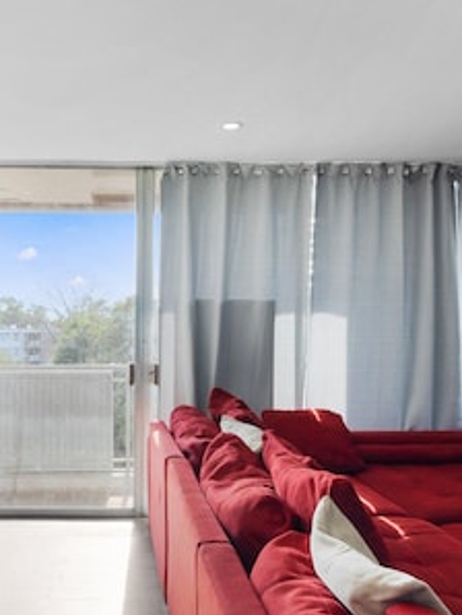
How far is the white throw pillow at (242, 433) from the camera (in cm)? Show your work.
Edge pixels: (220, 417), (264, 444)
Actual span: about 23.8 cm
Apparent span = sqrt((264 - 220)^2 + (444 - 417)^2) = 52 px
Focal length: about 590 px
Depth = focal length * actual span / apparent span = 590 * 23.8 / 52 = 270.0 cm
